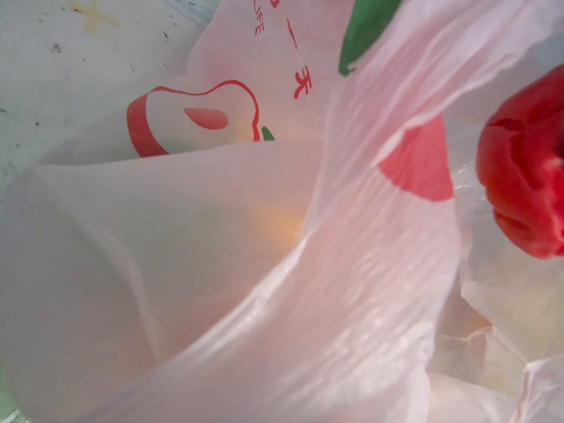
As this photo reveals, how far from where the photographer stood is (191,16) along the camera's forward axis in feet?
0.69

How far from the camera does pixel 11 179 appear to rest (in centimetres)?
15.1

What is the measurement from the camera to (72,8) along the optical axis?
177 millimetres

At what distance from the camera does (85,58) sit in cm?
17.6

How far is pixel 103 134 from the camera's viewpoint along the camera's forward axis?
17.3cm

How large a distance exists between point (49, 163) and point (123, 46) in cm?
8.0

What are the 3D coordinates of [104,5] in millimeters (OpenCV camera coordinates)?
(-106, -115, 185)

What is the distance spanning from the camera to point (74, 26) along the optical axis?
6.92 inches

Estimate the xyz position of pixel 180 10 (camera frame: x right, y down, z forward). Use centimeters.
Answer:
(-6.8, -12.7, 20.7)

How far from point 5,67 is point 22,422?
0.548 ft

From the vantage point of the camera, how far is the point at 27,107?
159 millimetres

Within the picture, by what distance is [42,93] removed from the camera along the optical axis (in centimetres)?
16.3

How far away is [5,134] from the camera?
153 mm

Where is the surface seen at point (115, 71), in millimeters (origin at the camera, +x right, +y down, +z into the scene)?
(-99, -78, 182)
